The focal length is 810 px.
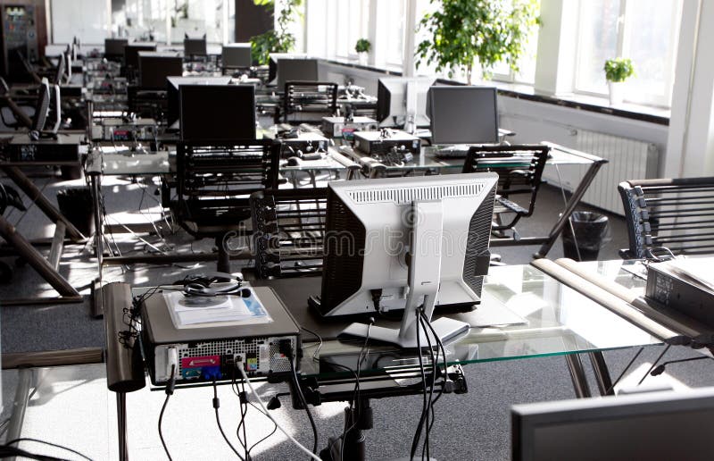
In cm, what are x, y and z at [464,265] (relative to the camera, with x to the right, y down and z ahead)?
(29, 9, 217)

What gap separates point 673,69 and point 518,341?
194 inches

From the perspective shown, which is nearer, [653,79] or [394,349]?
[394,349]

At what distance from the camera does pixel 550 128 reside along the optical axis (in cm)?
741

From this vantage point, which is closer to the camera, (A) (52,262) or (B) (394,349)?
(B) (394,349)

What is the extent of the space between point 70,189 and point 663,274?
4644 mm

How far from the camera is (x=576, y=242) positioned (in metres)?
5.24

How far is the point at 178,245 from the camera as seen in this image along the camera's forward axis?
225 inches

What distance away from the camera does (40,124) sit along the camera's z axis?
562 centimetres

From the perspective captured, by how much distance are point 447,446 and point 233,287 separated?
125 centimetres

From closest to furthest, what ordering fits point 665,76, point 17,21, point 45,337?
point 45,337
point 665,76
point 17,21

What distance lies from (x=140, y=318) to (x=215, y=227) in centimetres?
203

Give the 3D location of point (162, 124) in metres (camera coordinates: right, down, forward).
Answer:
(-1.53, -0.83, 6.40)

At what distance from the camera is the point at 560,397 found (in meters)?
3.44

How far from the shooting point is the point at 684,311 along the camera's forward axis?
7.57ft

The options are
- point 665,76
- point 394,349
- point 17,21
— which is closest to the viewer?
point 394,349

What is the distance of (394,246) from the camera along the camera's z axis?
200cm

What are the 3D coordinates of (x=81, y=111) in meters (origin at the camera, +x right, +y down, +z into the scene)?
(-3.21, -1.39, 9.48)

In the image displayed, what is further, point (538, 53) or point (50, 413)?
point (538, 53)

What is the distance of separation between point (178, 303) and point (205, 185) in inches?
84.1

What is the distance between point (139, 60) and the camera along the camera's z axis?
7.84 meters

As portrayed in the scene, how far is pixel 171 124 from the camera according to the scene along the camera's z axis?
229 inches

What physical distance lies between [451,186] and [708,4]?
12.5ft
